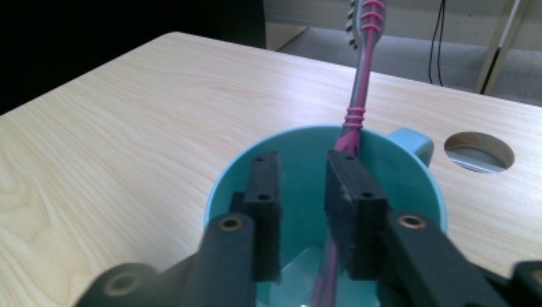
point <15, 219>–point <300, 8> distance (metres): 1.6
measured distance point <249, 28> to point <319, 207> (metres): 1.2
distance from camera to point <300, 8> (metres): 1.6
point <312, 21> distance from point <391, 114> (metres): 1.5
point <312, 21> camera depth (metres): 1.6
